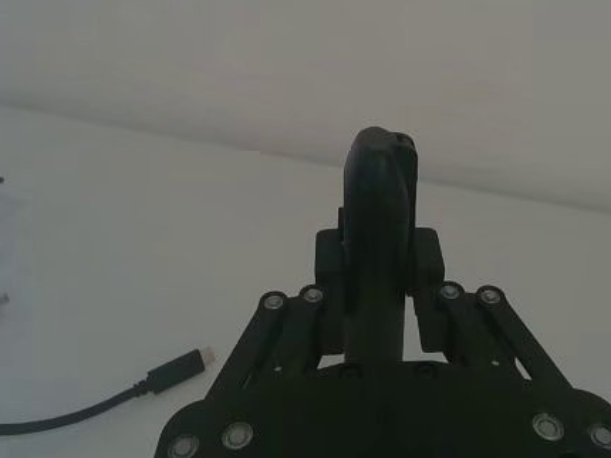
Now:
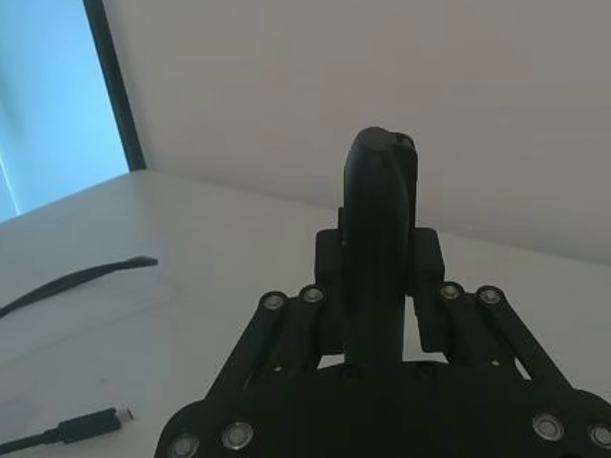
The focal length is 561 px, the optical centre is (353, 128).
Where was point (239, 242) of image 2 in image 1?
[67, 161]
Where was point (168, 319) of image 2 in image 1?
[15, 227]
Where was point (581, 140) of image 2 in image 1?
[358, 80]
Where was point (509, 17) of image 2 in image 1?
out of view
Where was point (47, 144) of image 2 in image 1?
out of view
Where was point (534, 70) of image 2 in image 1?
[327, 26]
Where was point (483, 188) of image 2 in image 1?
[284, 115]
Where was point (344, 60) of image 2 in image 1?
[166, 0]
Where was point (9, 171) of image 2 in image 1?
out of view
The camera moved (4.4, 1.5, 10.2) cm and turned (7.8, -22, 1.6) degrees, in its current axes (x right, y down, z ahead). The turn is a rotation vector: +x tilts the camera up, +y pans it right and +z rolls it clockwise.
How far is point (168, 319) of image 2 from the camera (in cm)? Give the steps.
Same point in image 1: (15, 227)
Lens distortion: small
Corrected for the turn = (15, 227) rotated by (-7.8, 22, -1.6) degrees = (261, 296)
Parallax in x = 261 - 168 = 93 px
Pixels from centre = 261 - 353 = -92 px
Depth = (focal length * move right - pixels from centre * move ahead) / parallax = (561 * 4.4 - (-92) * 10.2) / 93 = (2468.4 - (-938.4)) / 93 = 3406.8 / 93 = 36.6 cm
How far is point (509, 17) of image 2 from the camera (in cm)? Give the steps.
Same point in image 1: out of view, so can't triangulate
Depth ≈ 39.9 cm
